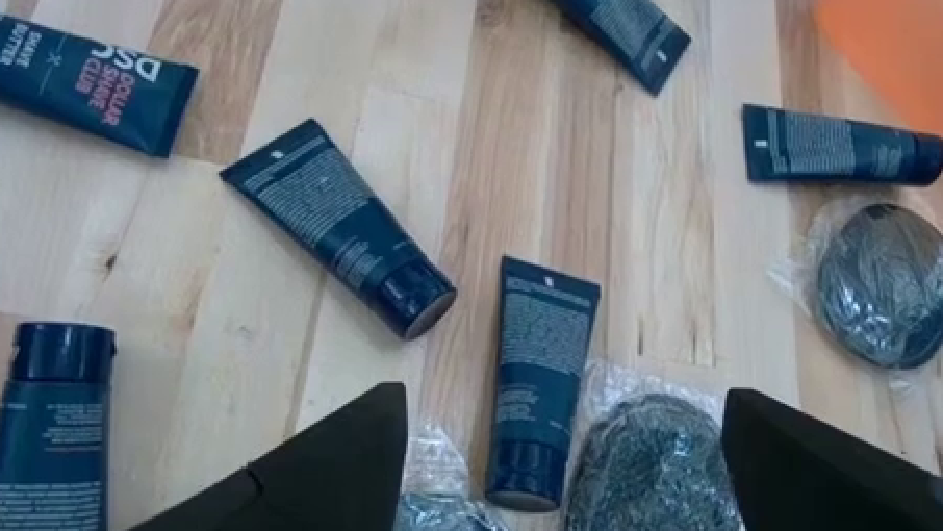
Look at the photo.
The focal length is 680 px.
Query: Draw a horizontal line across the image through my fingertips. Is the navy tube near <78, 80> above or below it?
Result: above
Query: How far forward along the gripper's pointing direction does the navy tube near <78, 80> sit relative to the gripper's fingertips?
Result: 17.0 centimeters
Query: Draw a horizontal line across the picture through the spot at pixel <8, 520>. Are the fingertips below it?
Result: no
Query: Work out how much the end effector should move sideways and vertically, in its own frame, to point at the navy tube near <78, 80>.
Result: 17.1 centimeters left / 4.4 centimeters up
